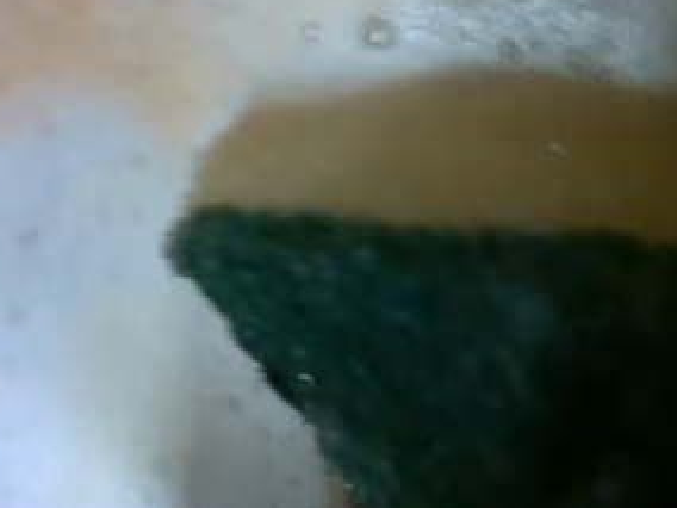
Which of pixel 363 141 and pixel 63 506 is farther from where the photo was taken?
pixel 63 506

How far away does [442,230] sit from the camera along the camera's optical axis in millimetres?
79

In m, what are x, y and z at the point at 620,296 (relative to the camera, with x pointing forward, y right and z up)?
(0.073, 0.028, -0.004)

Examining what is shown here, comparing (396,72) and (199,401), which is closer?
(396,72)

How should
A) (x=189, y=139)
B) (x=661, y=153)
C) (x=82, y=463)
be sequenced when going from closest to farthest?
(x=661, y=153) → (x=189, y=139) → (x=82, y=463)

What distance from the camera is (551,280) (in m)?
0.075

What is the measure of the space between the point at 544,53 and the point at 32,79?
57 millimetres

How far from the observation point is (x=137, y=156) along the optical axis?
93mm

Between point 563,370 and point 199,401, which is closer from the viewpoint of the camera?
point 563,370

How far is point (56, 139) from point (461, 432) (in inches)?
2.22

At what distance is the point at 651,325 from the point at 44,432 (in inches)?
3.32

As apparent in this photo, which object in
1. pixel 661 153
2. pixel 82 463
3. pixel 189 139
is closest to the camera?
pixel 661 153

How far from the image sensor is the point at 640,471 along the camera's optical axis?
0.243 ft

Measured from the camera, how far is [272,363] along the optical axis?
0.088 meters

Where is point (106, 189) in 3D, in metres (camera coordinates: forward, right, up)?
(0.096, -0.026, 0.007)

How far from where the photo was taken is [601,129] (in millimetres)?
71

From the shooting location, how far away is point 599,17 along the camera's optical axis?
0.068 m

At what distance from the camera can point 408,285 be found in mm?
79

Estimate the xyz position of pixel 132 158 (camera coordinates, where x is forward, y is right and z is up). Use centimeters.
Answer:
(9.3, -2.2, 1.0)

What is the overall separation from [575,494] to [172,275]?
0.053 metres

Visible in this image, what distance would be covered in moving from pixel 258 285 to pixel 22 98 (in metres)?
0.035

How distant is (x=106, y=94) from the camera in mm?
91

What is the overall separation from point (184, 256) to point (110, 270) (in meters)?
0.013
